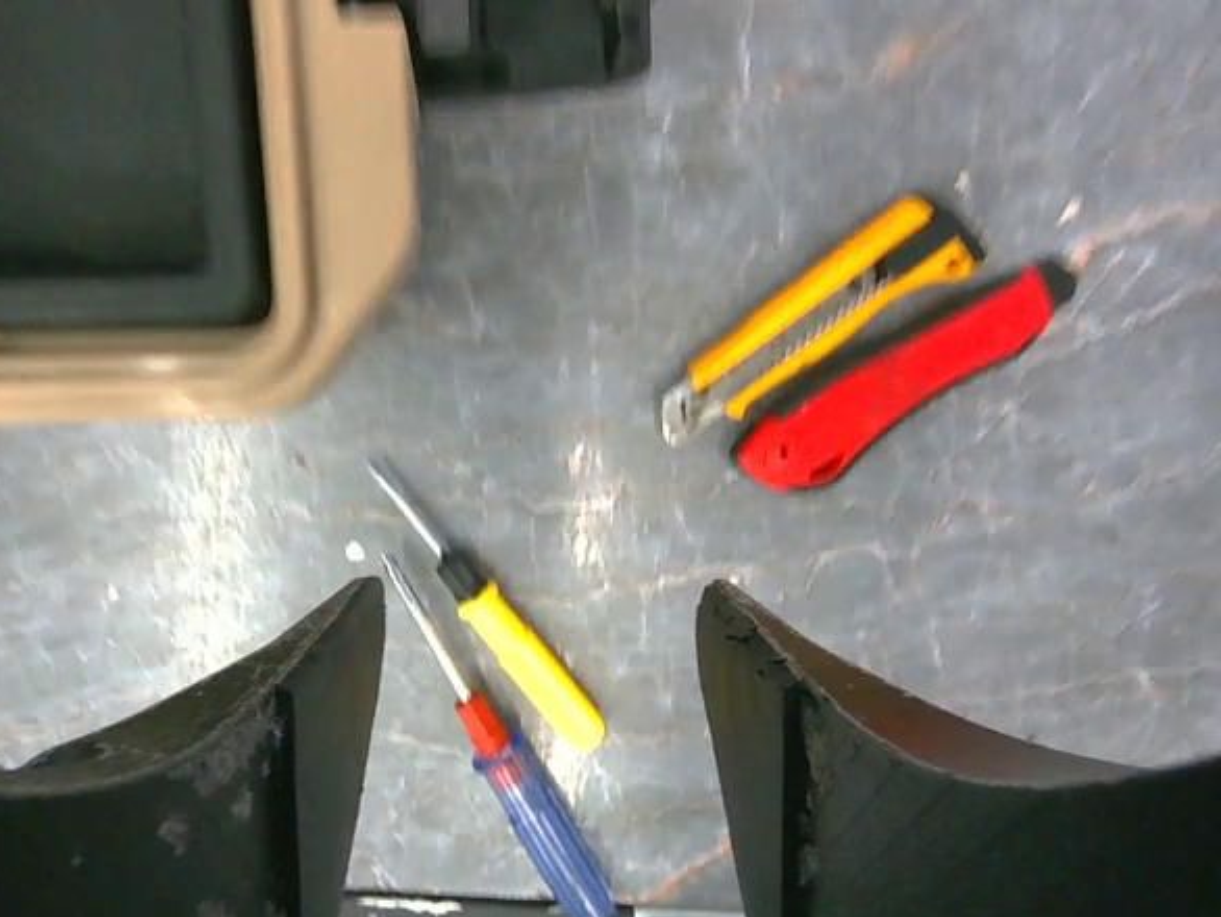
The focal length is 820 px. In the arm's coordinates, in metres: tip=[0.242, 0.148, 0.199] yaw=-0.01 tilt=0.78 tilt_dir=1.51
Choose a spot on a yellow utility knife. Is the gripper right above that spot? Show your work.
Yellow utility knife: pixel (815, 313)
Going straight down, the gripper lands at: (517, 497)
Gap right in the picture ~ 0.117 m
Gap up in the picture ~ 0.072 m
Picture right, in the arm's axes = (cos(yaw), sin(yaw)) = (cos(-0.01), sin(-0.01)) = (1.000, -0.010)
Picture up, in the arm's axes = (-sin(yaw), cos(yaw)) = (0.010, 1.000)
Move = gap right * picture right + gap up * picture up = 0.117 * (1.000, -0.010) + 0.072 * (0.010, 1.000) = (0.118, 0.071) m
Target = tip + move = (0.242, 0.148) + (0.118, 0.071) = (0.360, 0.219) m
Length of the move = sqrt(0.118**2 + 0.071**2) = 0.138 m
Lined up (within 0.02 m)? 0.138 >= 0.02, so no
